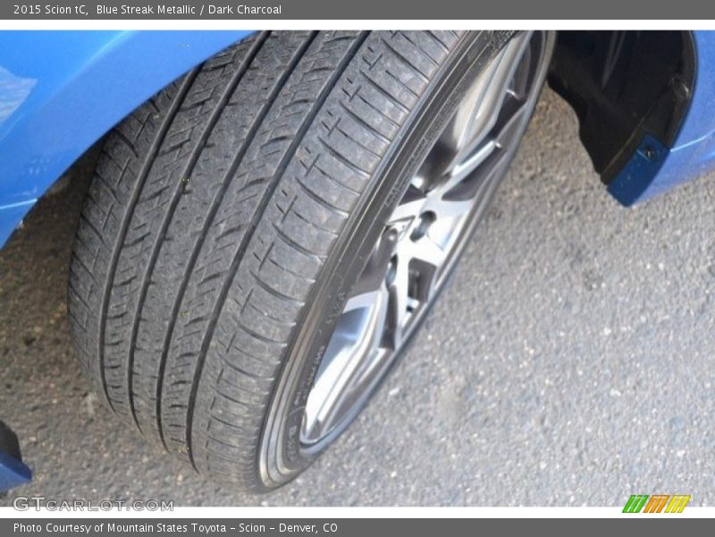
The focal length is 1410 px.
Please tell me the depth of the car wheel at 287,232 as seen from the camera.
1.37 metres
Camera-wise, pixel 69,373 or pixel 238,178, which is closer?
pixel 238,178
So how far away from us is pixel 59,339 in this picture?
1.78 metres
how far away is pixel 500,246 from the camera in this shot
1.97 metres
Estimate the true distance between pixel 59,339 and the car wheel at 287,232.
0.53 metres
